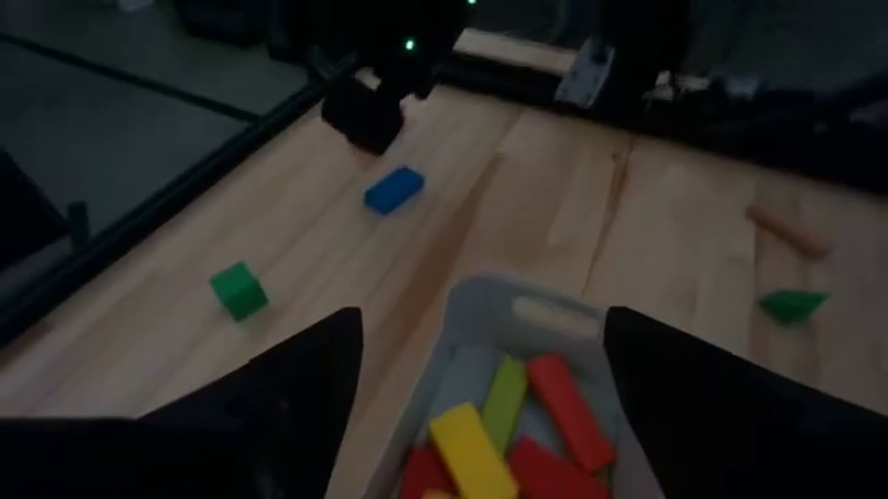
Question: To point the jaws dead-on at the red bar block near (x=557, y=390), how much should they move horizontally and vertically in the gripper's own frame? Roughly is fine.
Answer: Translate 0.06 m to the right and 0.14 m down.

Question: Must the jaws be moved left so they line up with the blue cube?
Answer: yep

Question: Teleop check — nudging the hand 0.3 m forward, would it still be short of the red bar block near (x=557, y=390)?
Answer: nope

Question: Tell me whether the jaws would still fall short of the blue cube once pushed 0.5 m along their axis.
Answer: nope

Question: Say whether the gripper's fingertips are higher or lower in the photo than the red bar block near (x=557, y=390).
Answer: In the photo, the gripper's fingertips appear higher than the red bar block near (x=557, y=390).

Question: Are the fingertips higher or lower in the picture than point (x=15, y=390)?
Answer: In the picture, the fingertips appear higher than point (x=15, y=390).

